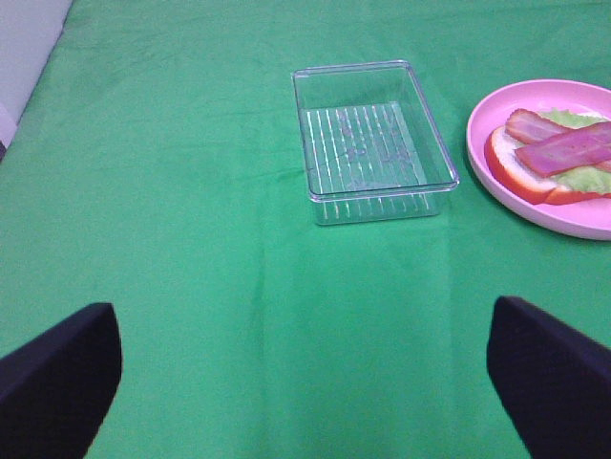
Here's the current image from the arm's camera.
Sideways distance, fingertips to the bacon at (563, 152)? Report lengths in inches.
Best guess: 10.1 in right.
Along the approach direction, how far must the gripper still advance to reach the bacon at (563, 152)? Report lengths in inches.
The bacon at (563, 152) is 13.5 in ahead.
